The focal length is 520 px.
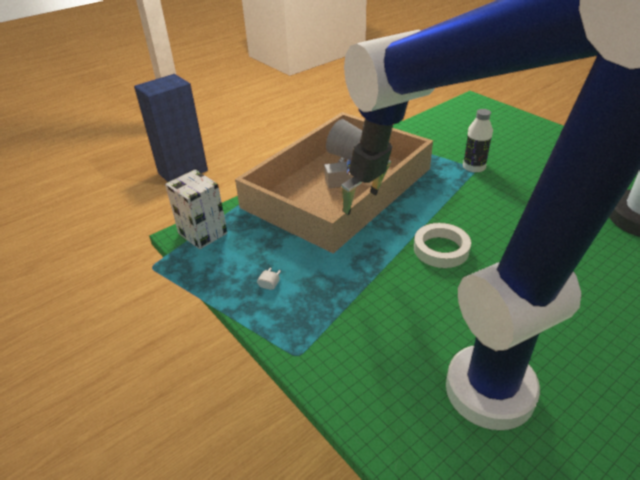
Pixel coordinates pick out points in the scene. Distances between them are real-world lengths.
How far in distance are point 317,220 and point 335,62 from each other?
8.684ft

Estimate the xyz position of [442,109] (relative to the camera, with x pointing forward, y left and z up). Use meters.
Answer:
(1.481, -0.348, 0.371)

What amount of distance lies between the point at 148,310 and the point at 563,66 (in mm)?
2850

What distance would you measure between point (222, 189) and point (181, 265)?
132.6 cm

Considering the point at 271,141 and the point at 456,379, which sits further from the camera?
the point at 271,141

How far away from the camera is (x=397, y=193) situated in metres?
1.148

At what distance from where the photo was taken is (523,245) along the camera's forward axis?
547 millimetres

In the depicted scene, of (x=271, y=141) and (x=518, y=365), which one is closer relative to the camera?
(x=518, y=365)

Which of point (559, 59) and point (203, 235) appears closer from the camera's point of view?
point (559, 59)

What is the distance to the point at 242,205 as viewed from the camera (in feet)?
3.722

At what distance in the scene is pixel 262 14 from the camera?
125.52 inches

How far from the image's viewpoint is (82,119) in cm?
288.3

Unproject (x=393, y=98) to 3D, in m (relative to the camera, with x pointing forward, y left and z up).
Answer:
(0.742, -0.105, 0.202)

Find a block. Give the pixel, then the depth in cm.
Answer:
(336, 174), 116.6 cm

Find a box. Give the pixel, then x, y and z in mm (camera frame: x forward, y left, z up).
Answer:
[197, 208], at (990, 233, 60)

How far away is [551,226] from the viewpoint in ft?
1.659

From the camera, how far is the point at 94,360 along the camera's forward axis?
159.6 centimetres

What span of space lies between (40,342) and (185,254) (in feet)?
3.061

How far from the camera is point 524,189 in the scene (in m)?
1.163
